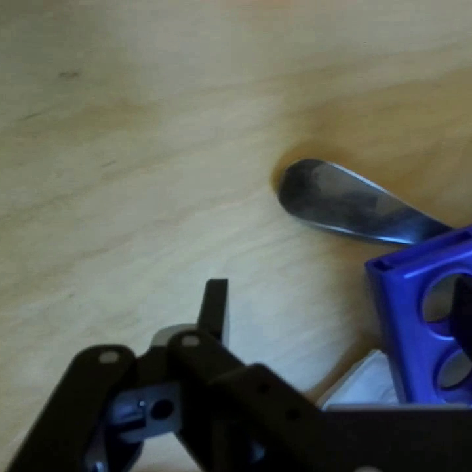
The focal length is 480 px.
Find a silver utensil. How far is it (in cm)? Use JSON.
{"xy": [351, 199], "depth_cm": 19.0}
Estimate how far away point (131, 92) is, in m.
0.166
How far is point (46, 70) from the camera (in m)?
0.159
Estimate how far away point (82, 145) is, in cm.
16.9
